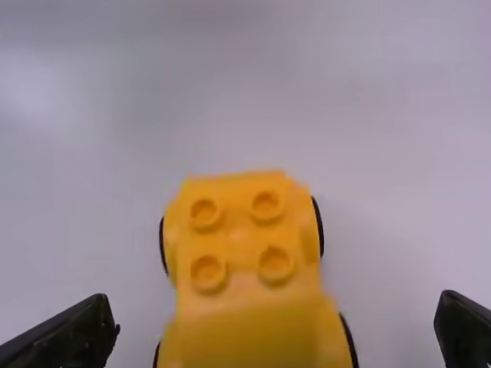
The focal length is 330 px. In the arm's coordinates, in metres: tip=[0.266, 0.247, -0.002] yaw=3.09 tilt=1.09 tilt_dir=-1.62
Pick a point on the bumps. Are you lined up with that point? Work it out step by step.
Bumps: pixel (208, 273)
Spot straight below the gripper: (274, 311)
Error right in the image ≈ -0.016 m
Error up in the image ≈ 0.004 m
Image right, in the arm's axes = (cos(yaw), sin(yaw)) = (cos(3.09), sin(3.09)) = (-0.999, 0.052)
Image up, in the arm's axes = (-sin(yaw), cos(yaw)) = (-0.052, -0.999)
Move = error right × image right + error up × image up = -0.016 × (-0.999, 0.052) + 0.004 × (-0.052, -0.999) = (0.016, -0.005) m
New position = tip + move = (0.266, 0.247) + (0.016, -0.005) = (0.282, 0.242) m
Distance to move = √(0.016² + (-0.005)²) = 0.017 m
Lined up (within 0.02 m)? 0.017 < 0.02, so yes
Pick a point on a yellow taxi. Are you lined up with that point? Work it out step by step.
Yellow taxi: pixel (247, 246)
Spot straight below the gripper: (274, 311)
Error right in the image ≈ -0.008 m
Error up in the image ≈ 0.011 m
Image right, in the arm's axes = (cos(yaw), sin(yaw)) = (cos(3.09), sin(3.09)) = (-0.999, 0.052)
Image up, in the arm's axes = (-sin(yaw), cos(yaw)) = (-0.052, -0.999)
Move = error right × image right + error up × image up = -0.008 × (-0.999, 0.052) + 0.011 × (-0.052, -0.999) = (0.007, -0.011) m
New position = tip + move = (0.266, 0.247) + (0.007, -0.011) = (0.273, 0.236) m
Distance to move = √(0.007² + (-0.011)²) = 0.013 m
Lined up (within 0.02 m)? 0.013 < 0.02, so yes
